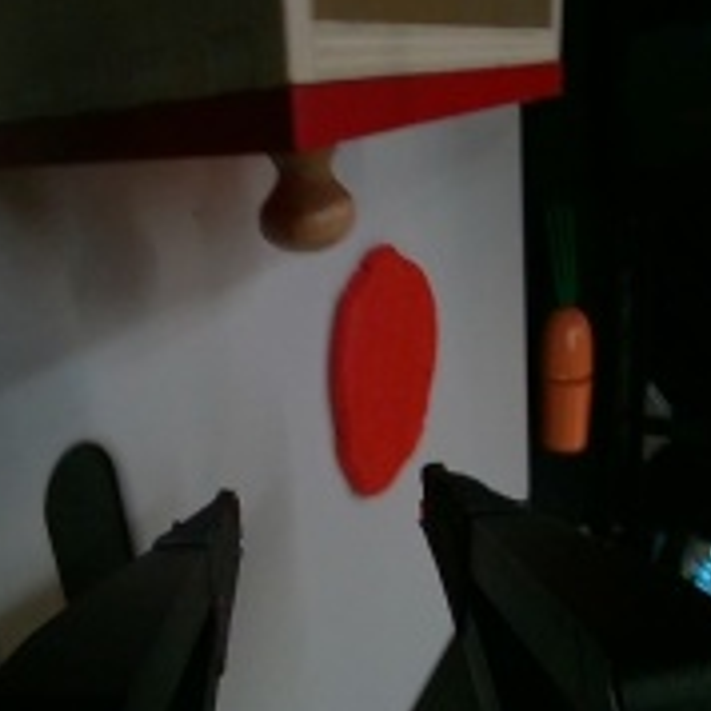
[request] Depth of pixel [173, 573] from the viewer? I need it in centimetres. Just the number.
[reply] 9.9
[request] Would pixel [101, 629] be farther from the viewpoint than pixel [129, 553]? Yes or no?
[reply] no
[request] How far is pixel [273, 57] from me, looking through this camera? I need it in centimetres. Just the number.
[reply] 7.3
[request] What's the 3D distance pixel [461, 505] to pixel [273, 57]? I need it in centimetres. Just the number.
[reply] 7.4
